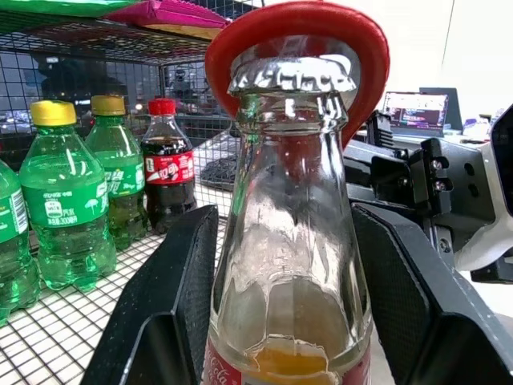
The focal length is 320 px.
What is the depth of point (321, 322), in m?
0.081
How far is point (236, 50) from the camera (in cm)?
7.9
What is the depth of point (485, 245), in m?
0.144
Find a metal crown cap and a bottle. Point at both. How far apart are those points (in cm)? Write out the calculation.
Metal crown cap: at (310, 75), depth ≈ 7.3 cm
Bottle: at (61, 174), depth ≈ 25.6 cm
Offset across the image ≈ 17.4 cm
Depth offset = 25.6 − 7.3 = 18.3 cm
Straight-line distance = √(offset across the image² + depth offset²) = √(17.4² + 18.3²) = 25.3 cm
